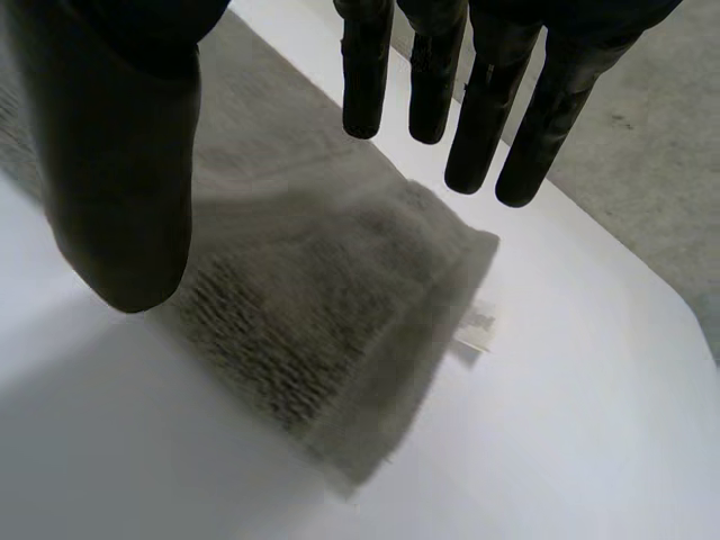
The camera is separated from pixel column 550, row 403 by 11 inches.
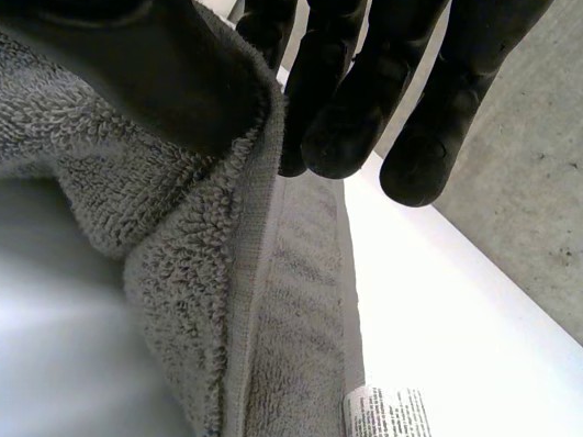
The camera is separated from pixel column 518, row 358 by 17 inches.
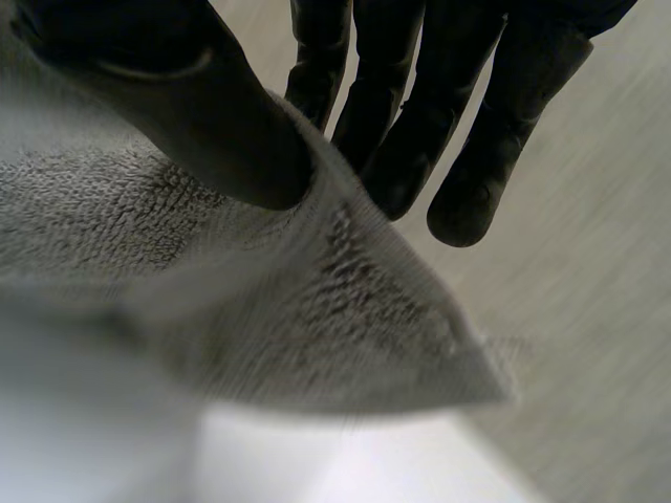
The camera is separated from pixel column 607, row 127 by 22 inches.
